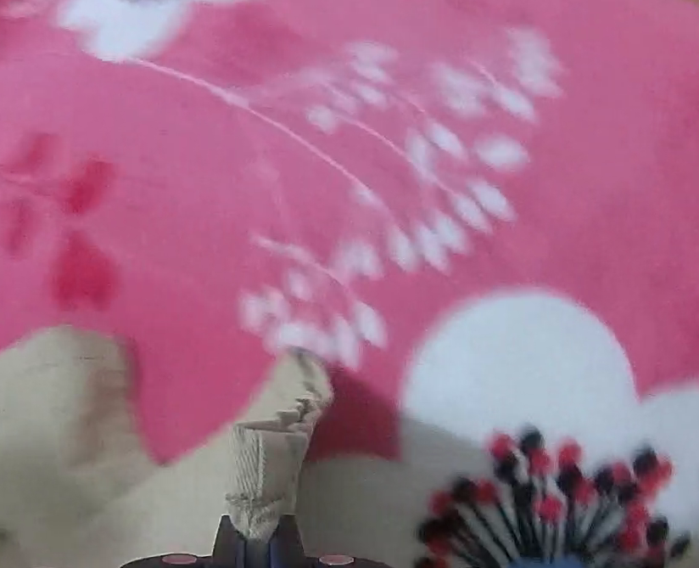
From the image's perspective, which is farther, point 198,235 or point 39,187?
point 39,187

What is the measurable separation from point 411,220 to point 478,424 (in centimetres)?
9.6

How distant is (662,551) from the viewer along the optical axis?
0.662 feet

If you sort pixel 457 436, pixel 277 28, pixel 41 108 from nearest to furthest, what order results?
pixel 457 436, pixel 277 28, pixel 41 108

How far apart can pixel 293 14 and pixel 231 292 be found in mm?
182

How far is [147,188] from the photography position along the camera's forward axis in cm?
37.2

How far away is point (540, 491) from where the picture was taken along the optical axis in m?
0.226

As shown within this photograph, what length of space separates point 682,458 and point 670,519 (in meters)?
0.022

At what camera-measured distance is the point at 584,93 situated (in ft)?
0.905

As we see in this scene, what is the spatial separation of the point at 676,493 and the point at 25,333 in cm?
38.3

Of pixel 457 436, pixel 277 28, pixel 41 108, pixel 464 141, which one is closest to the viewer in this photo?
pixel 457 436

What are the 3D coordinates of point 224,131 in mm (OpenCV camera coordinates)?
(-70, -90, 359)

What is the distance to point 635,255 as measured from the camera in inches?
9.47

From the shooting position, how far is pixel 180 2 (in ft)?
1.388

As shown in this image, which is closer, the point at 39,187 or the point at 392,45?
the point at 392,45

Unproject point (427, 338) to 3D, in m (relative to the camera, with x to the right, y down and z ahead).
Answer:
(0.033, 0.022, 0.263)

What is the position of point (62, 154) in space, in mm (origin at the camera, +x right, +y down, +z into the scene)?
(-202, -99, 423)

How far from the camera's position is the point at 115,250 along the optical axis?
0.367 meters

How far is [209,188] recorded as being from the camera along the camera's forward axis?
35.0 cm

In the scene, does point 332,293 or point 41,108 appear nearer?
point 332,293

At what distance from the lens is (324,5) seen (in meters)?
0.362

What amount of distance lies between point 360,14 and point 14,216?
0.935 ft

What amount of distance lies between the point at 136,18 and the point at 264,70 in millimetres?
154
